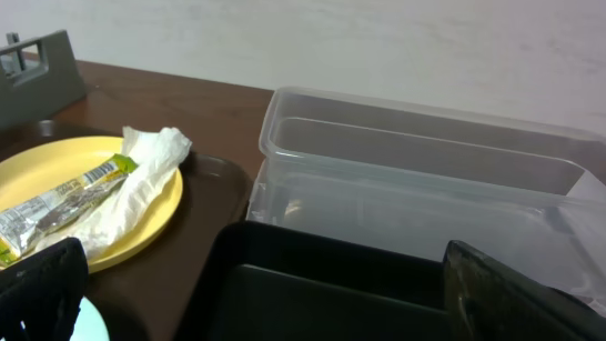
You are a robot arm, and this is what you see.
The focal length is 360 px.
<question>Tell me which way, left or right, the TCP should go for the yellow plate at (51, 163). Answer in a sentence.</question>
<answer>That's left.</answer>
<question>What's the remaining forward stroke to the yellow plate? Roughly is fine. Tell me briefly.</question>
<answer>26 cm.</answer>
